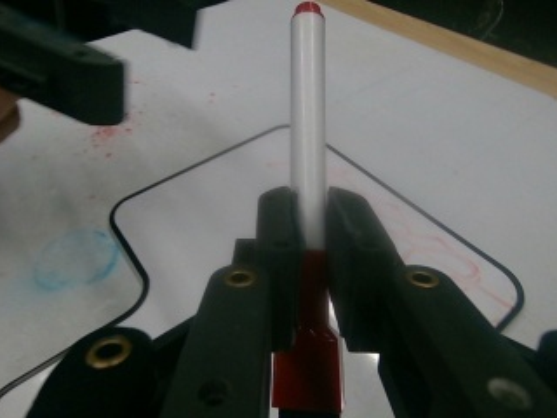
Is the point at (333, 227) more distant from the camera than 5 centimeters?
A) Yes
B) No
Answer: A)
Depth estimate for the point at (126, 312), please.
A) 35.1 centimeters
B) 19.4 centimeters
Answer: B)
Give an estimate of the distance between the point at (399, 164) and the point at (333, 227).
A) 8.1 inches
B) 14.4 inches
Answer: A)
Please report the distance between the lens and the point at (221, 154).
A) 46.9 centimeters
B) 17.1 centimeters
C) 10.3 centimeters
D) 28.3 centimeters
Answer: D)
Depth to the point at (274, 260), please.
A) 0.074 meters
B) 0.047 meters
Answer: A)
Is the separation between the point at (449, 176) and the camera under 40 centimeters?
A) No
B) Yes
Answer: B)
